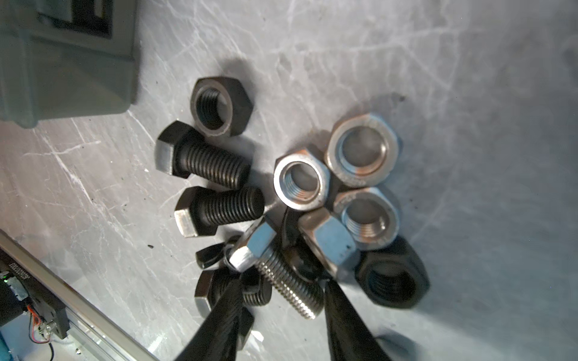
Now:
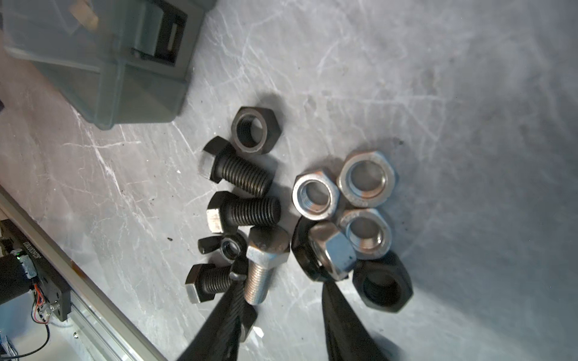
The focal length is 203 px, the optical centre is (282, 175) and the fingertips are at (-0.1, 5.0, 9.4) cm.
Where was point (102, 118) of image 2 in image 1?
[21, 114]
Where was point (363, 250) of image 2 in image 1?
[365, 239]
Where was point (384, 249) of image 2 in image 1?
[391, 235]
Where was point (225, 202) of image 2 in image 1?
[196, 200]
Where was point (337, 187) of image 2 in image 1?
[326, 166]
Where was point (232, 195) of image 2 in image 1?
[207, 190]
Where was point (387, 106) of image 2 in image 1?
[381, 53]
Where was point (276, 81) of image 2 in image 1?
[238, 42]
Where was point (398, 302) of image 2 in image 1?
[411, 295]
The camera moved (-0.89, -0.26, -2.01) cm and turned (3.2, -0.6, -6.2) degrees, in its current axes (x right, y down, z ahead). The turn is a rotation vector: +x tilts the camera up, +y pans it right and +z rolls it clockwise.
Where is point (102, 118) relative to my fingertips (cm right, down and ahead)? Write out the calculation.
Match in image 1: (21, 114)
Lens distortion: small
Corrected for the turn = (21, 114) rotated by (-3.2, 0.6, 6.2) degrees = (39, 100)
Shift in x = 39 - 102 = -63 px
Pixels from centre = 39 - 282 = -243 px
Depth = (focal length * move right - pixels from centre * move ahead) / shift = (203 * (-0.89) - (-243) * (-2.01)) / (-63) = (-180.67 - 488.43) / (-63) = -669.1 / (-63) = 10.6 cm
Right of the camera: about -9.4 cm
Down from the camera: about -2.8 cm
Offset = (right, down, depth) - fingertips = (-9.4, -2.8, 10.6) - (-0.1, 5.0, 9.4) = (-9.3, -7.8, 1.2) cm
If I closed now, would that point be between the fingertips? no
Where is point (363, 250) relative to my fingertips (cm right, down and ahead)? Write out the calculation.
Match in image 1: (365, 239)
Lens distortion: small, but non-square pixels can throw off triangulation
Estimated depth: about 9.7 cm
Right of the camera: about 3.9 cm
Down from the camera: about 3.4 cm
Offset = (right, down, depth) - fingertips = (3.9, 3.4, 9.7) - (-0.1, 5.0, 9.4) = (4.0, -1.6, 0.3) cm
If I closed now, would that point be between the fingertips? maybe
